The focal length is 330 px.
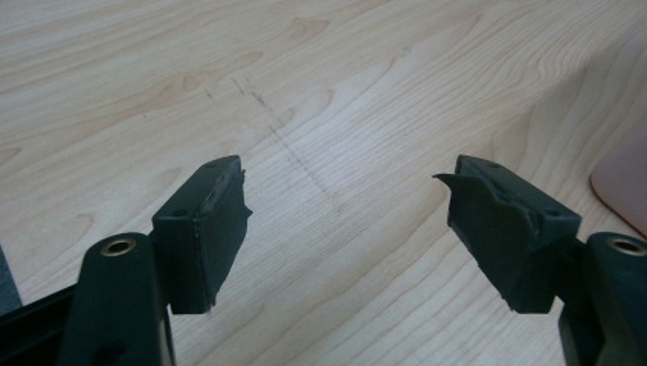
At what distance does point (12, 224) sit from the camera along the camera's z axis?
0.17 metres

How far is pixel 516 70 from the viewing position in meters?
0.27

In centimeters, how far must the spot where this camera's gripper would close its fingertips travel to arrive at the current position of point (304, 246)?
8.5

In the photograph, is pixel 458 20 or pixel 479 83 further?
pixel 458 20

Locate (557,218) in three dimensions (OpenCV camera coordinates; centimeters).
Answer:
(5.0, 0.8, 7.0)

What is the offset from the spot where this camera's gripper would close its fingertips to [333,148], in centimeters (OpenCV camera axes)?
(0.2, -1.8, 10.6)

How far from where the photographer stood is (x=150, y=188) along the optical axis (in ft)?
0.61

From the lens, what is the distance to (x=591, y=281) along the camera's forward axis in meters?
0.06

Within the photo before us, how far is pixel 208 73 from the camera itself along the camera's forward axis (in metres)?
0.23

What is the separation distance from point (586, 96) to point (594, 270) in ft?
0.90

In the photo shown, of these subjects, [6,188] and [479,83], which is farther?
[479,83]

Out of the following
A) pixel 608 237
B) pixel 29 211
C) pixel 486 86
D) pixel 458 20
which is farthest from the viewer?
pixel 458 20

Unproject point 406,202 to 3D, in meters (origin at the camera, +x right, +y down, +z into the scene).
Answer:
(0.050, 0.011, 0.201)

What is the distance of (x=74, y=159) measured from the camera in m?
0.19

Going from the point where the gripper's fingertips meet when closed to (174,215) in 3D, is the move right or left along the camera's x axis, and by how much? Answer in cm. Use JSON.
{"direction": "left", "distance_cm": 3.7}

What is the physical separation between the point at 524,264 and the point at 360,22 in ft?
0.84

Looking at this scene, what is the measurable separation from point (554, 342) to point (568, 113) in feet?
0.57

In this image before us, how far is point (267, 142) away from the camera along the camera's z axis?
211mm

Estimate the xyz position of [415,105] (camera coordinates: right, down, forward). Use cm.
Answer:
(6.7, -5.6, 23.9)

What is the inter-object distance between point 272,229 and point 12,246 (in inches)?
5.06

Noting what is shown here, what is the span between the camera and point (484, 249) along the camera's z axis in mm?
89

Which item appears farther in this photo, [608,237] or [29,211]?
[29,211]

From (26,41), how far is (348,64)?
22.6 centimetres

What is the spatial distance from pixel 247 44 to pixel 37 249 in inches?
7.24

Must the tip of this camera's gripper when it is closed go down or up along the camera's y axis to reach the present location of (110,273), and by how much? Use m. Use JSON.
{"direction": "down", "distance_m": 0.022}

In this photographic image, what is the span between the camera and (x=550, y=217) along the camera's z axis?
0.07 meters

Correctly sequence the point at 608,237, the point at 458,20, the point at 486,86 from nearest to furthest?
the point at 608,237 < the point at 486,86 < the point at 458,20
